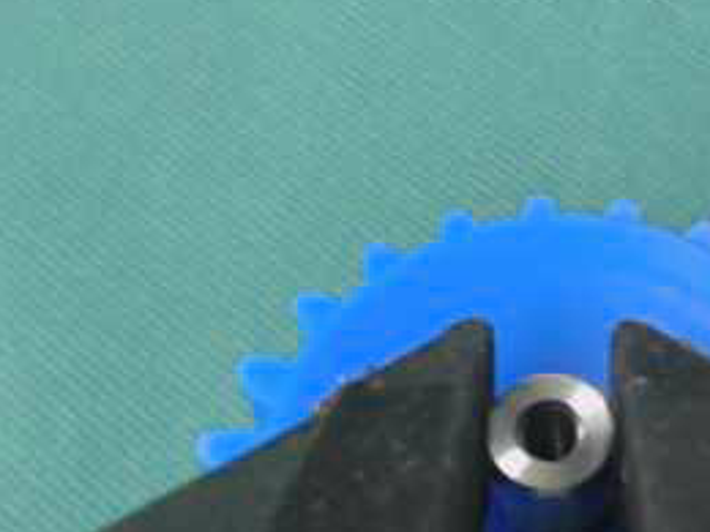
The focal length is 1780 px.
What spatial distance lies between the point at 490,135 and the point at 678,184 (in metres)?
0.026

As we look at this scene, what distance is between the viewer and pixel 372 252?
194 mm

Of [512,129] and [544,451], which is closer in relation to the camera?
[544,451]

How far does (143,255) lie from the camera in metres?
0.237

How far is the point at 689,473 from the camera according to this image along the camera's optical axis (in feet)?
0.369

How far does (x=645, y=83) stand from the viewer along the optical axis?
242 millimetres

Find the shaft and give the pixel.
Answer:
(552, 448)

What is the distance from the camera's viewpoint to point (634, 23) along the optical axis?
24.7cm

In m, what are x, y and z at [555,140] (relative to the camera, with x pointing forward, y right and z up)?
(0.239, 0.027, 0.017)

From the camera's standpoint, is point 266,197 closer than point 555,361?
No

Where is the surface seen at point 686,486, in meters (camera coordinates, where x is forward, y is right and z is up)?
(0.110, 0.021, -0.014)

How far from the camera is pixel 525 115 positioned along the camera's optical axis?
0.242 m

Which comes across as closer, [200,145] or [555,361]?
[555,361]

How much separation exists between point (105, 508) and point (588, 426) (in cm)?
9.4

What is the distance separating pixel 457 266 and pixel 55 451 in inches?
2.64

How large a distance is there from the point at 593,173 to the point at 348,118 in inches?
1.36

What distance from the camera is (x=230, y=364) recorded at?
0.228 m

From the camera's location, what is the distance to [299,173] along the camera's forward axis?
0.241 meters
